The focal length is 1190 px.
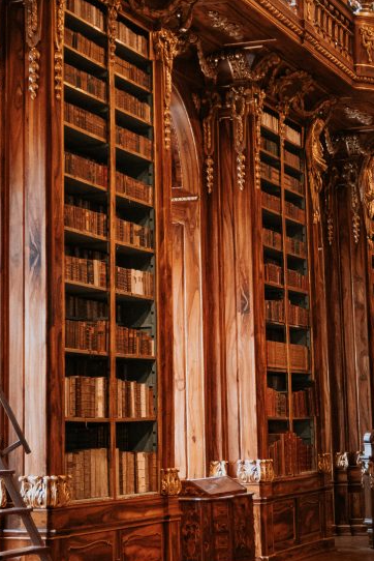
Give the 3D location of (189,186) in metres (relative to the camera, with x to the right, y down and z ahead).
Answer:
(0.02, -0.78, 9.88)

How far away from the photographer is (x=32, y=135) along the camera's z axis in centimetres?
684

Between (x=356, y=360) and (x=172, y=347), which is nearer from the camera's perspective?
(x=172, y=347)

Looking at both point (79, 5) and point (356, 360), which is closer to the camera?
point (79, 5)

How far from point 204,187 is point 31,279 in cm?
340

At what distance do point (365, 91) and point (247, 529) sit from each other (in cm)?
450

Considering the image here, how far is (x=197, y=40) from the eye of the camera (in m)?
9.36

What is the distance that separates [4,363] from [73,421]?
1.82 feet

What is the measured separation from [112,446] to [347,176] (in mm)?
6177

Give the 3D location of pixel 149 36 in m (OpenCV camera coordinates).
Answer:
(-0.27, -1.71, 8.28)

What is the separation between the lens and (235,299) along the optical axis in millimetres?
9725

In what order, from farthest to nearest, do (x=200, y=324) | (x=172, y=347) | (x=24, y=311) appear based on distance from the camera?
(x=200, y=324) > (x=172, y=347) > (x=24, y=311)

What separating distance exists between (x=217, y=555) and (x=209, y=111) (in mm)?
3667

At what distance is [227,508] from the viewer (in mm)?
8297

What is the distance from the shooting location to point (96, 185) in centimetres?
736

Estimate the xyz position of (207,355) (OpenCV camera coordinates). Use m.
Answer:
(0.16, 0.60, 9.64)

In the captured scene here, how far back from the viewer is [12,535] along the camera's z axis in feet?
21.4

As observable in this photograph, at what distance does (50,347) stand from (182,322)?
10.4ft

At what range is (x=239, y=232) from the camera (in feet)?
32.0

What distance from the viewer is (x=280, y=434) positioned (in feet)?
33.7

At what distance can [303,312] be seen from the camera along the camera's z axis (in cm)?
1097

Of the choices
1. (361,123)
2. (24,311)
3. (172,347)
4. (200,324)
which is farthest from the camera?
(361,123)
